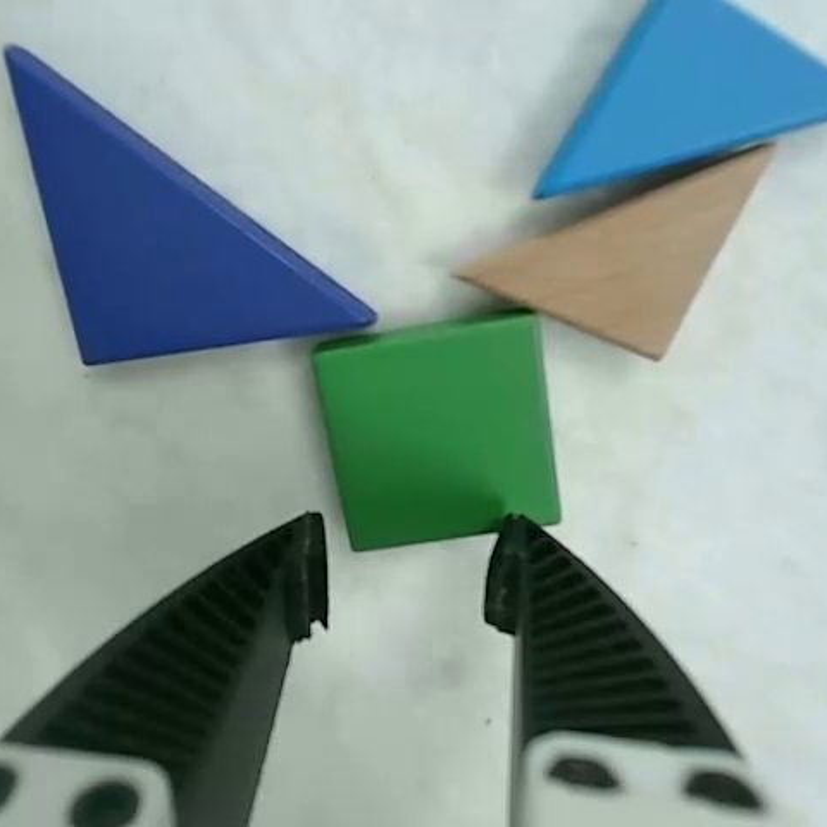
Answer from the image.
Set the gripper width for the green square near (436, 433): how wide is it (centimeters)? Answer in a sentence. The true width of the green square near (436, 433) is 3.5 cm.
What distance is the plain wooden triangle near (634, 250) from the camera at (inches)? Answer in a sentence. The plain wooden triangle near (634, 250) is at a depth of 4.4 in.
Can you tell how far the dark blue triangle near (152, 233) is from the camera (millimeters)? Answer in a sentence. The depth of the dark blue triangle near (152, 233) is 116 mm.
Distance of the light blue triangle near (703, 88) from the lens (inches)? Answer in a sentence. From the viewpoint of this photo, the light blue triangle near (703, 88) is 4.1 in away.
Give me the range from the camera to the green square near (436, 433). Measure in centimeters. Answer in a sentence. The camera sees the green square near (436, 433) at a depth of 12.2 cm.
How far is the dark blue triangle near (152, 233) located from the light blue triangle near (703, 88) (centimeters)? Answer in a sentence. The straight-line distance between the dark blue triangle near (152, 233) and the light blue triangle near (703, 88) is 7.9 cm.
